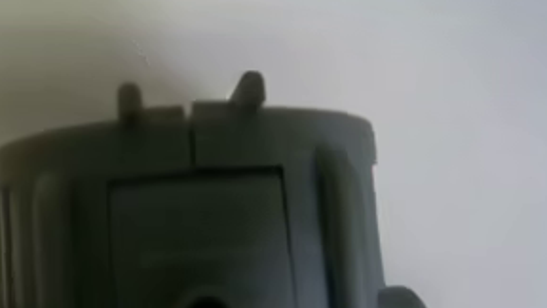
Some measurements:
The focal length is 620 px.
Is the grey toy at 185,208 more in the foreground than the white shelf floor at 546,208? yes
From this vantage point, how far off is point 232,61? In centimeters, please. 16.0 centimeters
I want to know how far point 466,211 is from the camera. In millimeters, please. 150 millimeters
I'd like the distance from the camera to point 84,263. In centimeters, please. 6.5 centimeters
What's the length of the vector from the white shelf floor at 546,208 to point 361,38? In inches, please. 2.3 inches
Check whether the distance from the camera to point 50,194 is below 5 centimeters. no
